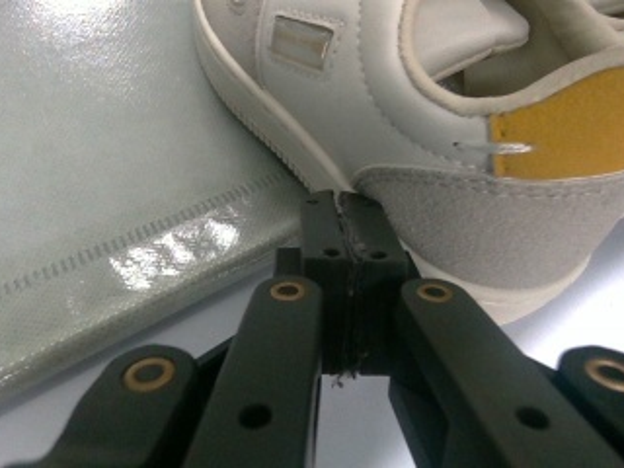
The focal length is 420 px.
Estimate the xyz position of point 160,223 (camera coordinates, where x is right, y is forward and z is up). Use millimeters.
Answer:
(-45, 126, 3)

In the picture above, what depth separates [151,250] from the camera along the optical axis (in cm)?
12.2

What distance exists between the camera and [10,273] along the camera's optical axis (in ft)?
0.365

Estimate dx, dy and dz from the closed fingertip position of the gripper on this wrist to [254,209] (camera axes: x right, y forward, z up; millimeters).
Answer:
(-23, 27, 3)

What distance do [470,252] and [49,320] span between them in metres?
0.106

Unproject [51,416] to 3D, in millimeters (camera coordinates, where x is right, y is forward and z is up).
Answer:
(-63, 101, -44)

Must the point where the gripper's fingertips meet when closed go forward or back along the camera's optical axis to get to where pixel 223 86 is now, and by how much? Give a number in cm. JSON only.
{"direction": "forward", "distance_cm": 3.1}

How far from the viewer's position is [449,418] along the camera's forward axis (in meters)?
0.056

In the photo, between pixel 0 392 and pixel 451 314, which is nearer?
pixel 451 314

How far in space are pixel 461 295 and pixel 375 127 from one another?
0.138 ft

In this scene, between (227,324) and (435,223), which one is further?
(227,324)

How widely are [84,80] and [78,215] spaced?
0.051 meters

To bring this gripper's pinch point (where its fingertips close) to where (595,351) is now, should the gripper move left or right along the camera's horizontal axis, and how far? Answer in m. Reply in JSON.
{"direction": "right", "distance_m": 0.038}

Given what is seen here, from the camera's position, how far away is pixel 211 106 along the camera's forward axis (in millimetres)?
148

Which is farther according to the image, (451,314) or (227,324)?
(227,324)

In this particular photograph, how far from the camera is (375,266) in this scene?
7.9 cm

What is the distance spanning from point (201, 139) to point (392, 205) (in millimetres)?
76

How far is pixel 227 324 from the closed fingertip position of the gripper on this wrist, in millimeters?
43

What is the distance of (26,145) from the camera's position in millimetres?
127

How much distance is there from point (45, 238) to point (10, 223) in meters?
0.011

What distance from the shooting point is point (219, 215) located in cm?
13.1

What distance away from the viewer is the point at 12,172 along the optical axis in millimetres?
123

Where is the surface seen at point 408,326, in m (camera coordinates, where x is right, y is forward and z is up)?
(0.016, 0.070, -0.015)

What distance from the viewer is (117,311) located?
113mm

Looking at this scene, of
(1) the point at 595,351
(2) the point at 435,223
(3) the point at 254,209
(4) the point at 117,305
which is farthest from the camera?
(3) the point at 254,209

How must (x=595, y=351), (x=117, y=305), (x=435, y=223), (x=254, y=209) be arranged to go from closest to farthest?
(x=595, y=351) → (x=435, y=223) → (x=117, y=305) → (x=254, y=209)

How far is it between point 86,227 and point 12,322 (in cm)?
3.1
